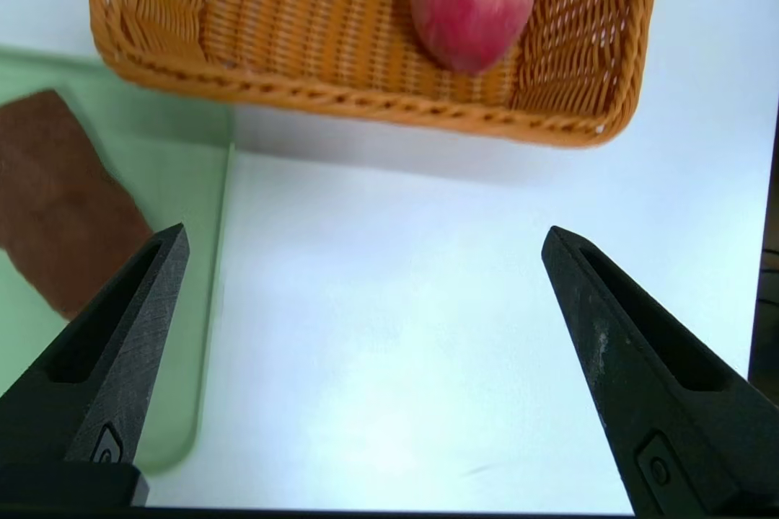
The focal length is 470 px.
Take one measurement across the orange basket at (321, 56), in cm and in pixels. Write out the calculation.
Physical span ≈ 27.6 cm
Edges: (117, 73), (642, 73)
Span in the image = 642 − 117 = 525 px
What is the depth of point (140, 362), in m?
0.090
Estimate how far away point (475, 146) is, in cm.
33.9
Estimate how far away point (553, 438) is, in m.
0.337
